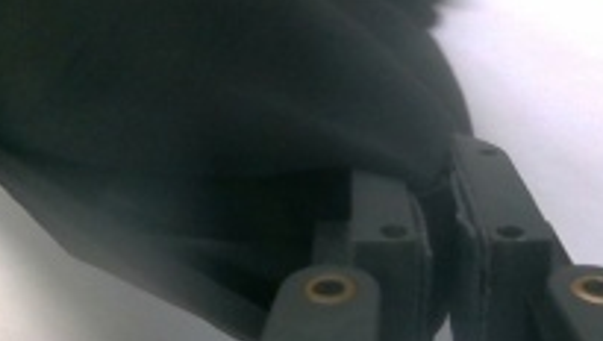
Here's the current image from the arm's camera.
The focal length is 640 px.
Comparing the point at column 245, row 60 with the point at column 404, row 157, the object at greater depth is the point at column 245, row 60.
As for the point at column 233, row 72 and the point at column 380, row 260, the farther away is the point at column 233, row 72.
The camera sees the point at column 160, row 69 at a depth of 153 mm.
